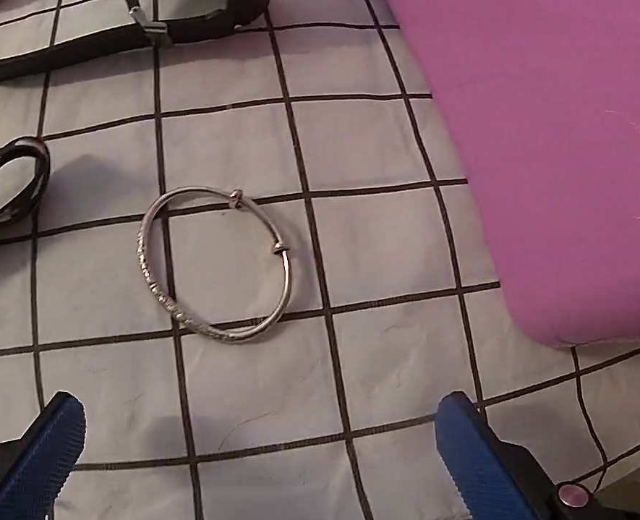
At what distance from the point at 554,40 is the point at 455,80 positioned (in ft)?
0.195

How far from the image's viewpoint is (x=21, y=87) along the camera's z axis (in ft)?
0.470

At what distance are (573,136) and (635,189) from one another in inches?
0.88

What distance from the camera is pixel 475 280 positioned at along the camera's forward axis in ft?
0.490

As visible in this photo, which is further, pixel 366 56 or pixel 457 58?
pixel 366 56

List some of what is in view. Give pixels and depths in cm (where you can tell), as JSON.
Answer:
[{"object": "thin silver bangle", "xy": [219, 262]}, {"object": "desk", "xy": [331, 429], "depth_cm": 12.8}]

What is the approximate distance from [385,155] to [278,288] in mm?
63

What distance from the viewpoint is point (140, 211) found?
137mm

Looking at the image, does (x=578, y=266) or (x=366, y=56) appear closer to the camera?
(x=578, y=266)

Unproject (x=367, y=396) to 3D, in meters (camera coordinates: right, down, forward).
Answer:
(0.015, 0.042, 0.132)

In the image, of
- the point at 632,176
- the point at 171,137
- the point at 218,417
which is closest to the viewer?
the point at 632,176

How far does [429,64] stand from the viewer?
0.525 ft

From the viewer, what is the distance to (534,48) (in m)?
0.094

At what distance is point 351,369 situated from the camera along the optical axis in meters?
0.134

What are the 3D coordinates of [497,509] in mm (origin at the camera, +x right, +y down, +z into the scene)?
(38, 50, 76)

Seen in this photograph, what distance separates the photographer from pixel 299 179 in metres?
0.149

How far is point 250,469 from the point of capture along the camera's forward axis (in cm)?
11.9

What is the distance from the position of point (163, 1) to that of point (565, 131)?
16.7 centimetres
